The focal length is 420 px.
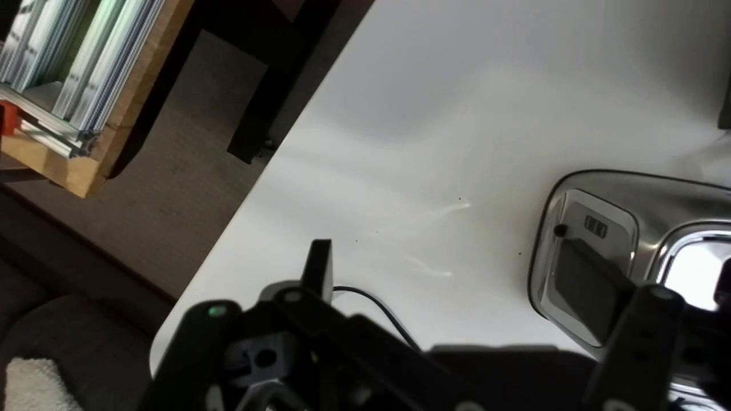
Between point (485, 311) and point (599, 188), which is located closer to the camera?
point (599, 188)

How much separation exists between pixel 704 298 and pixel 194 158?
1.28 metres

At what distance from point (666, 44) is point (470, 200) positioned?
0.853 ft

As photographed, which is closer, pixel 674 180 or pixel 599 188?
pixel 599 188

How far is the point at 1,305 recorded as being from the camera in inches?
40.76

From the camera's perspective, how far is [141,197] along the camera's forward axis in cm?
133.6

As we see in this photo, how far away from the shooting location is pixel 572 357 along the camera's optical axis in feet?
0.31

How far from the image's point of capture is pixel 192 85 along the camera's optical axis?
1.26 m

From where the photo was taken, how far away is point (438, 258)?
0.50 m

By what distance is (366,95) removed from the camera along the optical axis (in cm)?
47.2

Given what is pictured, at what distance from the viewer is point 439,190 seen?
0.49 m

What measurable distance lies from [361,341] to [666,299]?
85 millimetres

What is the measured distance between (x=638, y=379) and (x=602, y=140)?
0.46m

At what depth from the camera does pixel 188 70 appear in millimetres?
1250

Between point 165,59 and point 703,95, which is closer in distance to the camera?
point 703,95

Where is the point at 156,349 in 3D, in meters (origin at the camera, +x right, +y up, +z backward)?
(-0.281, -0.188, -0.556)

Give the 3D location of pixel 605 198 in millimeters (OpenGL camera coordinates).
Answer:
(211, 8, -373)
